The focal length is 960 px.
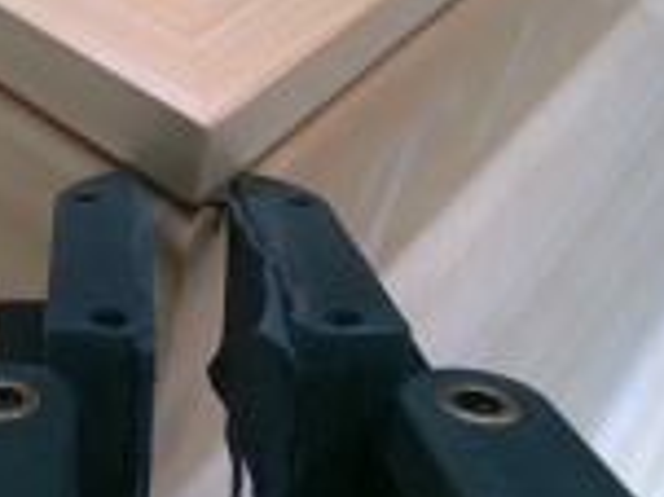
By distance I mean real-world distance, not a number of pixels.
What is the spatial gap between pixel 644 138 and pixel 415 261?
0.267ft

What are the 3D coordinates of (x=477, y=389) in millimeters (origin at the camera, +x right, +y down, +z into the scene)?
(10, 10, 76)

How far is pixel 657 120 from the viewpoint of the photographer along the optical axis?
26.8 cm

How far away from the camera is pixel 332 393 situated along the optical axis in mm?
77

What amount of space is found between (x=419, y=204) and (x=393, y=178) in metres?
0.03

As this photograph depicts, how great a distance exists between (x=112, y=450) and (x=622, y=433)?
5.55 inches

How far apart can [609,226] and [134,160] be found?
16.4cm

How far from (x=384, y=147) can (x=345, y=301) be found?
7.2cm

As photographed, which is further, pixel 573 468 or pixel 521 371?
pixel 521 371

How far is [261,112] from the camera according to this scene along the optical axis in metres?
0.09

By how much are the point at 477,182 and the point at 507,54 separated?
0.150 ft

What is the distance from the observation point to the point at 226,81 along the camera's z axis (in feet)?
0.29

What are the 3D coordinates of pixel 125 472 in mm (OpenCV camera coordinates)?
(-16, 18, 75)

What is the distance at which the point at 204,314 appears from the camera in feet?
0.35

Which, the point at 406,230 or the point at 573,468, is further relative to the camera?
the point at 406,230

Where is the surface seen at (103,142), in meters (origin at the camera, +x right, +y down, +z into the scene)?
(-0.023, -0.010, 0.092)

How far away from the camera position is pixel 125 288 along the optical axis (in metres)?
0.08

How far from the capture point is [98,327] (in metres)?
0.07

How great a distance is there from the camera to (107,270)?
0.08m

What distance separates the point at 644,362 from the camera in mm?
209
